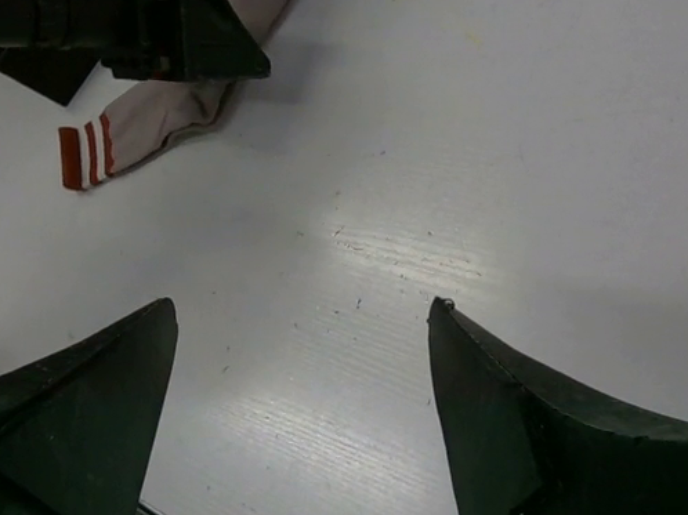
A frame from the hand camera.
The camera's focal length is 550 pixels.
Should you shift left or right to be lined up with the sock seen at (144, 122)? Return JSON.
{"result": "left"}
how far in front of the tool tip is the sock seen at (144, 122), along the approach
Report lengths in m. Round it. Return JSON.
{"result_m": 0.30}
